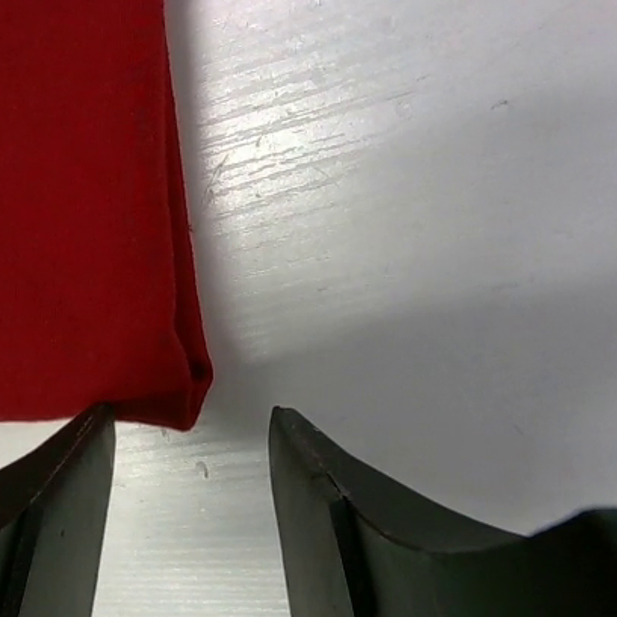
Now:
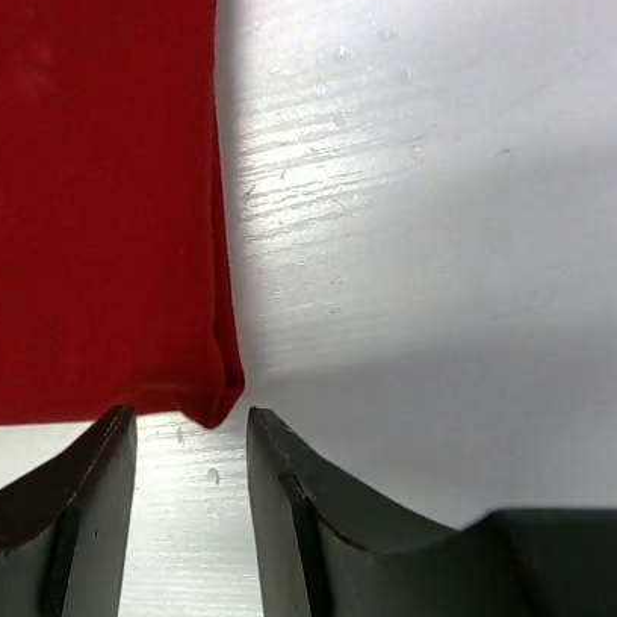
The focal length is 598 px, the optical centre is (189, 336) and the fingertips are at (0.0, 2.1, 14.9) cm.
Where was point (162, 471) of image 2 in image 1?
[147, 466]
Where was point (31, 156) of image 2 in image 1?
out of view
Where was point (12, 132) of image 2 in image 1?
out of view
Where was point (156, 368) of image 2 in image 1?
[116, 363]
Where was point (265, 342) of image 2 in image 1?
[248, 326]
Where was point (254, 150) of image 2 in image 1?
[225, 116]
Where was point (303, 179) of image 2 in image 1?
[280, 146]
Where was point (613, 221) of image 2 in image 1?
out of view
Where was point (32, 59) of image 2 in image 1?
out of view
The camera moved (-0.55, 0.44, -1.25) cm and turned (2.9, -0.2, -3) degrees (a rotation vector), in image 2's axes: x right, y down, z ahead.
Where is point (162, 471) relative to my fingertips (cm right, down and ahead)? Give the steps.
In image 1: (147, 466)
Lens distortion: small
Corrected for the turn = (147, 466) rotated by (-2.9, 0.2, 3) degrees = (141, 496)
Disparity in y = 496 − 471 = 25 px
Pixels from centre = 496 − 336 = 160 px
Depth = (focal length × move down − pixels from centre × move ahead) ÷ disparity = (598 × 0.44 − 160 × (-1.25)) ÷ 25 = (263.12 − (-200)) ÷ 25 = 463.12 ÷ 25 = 18.5 cm
Right of the camera = (x − centre x) × depth ÷ focal length = (162 − 189) × 18.5 ÷ 598 = -0.8 cm
Down from the camera = (y − centre y) × depth ÷ focal length = (471 − 336) × 18.5 ÷ 598 = 4.2 cm
Offset = (right, down, depth) − fingertips = (-0.8, 4.2, 18.5) − (0.0, 2.1, 14.9) = (-0.8, 2.1, 3.6) cm
Is that point where the fingertips would close? no
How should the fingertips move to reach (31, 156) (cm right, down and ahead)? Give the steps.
In image 1: out of view, so can't triangulate
Depth ≈ 16.7 cm
Right of the camera = (x − centre x) × depth ÷ focal length = (31 − 189) × 16.7 ÷ 598 = -4.4 cm
Down from the camera = (y − centre y) × depth ÷ focal length = (156 − 336) × 16.7 ÷ 598 = -5.0 cm
Offset = (right, down, depth) − fingertips = (-4.4, -5.0, 16.7) − (0.0, 2.1, 14.9) = (-4.4, -7.1, 1.8) cm
Is that point where the fingertips would close? no
